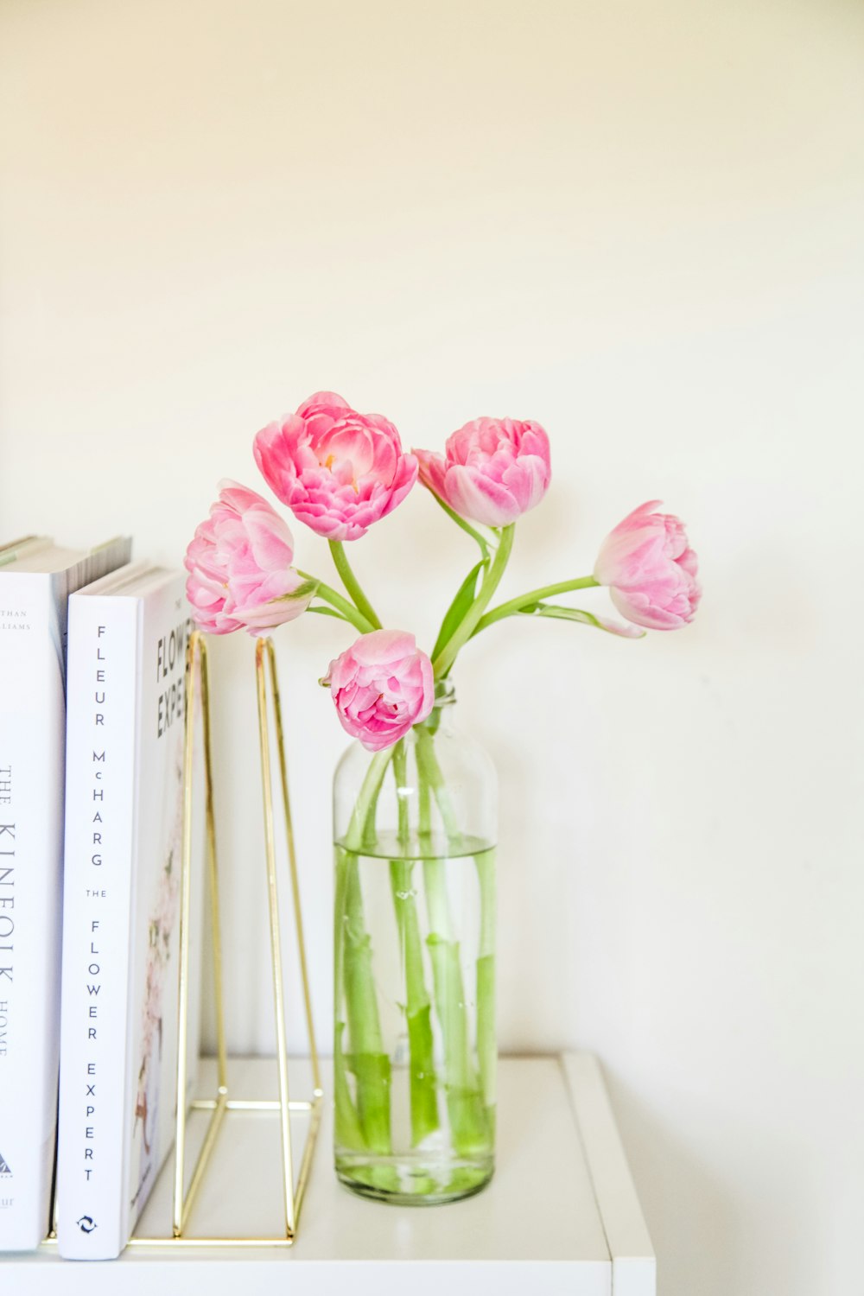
Determine whether the book spine at (98, 927) is wider than 0.9 cm.
A) Yes B) No
Answer: A) Yes
Determine whether the clear glass vase at (415, 966) is wider than 3.7 cm.
A) Yes B) No
Answer: A) Yes
Determine whether the bunch of green stem in water is wider than 4 cm.
A) Yes B) No
Answer: A) Yes
Check the length of the white book at (119, 902).
A) 38.4 cm B) 19.0 cm C) 27.0 cm
Answer: C) 27.0 cm
How long is the bunch of green stem in water in actual size?
A) 14.0 cm B) 28.0 cm
Answer: B) 28.0 cm
How long is the gold metal rod at (181, 953)?
A) 23.8 cm B) 43.2 cm
Answer: A) 23.8 cm
Which is the bigger of the two objects in reality, the gold wire stand or the clear glass vase at (415, 966)?
A) the clear glass vase B) the gold wire stand
Answer: B) the gold wire stand
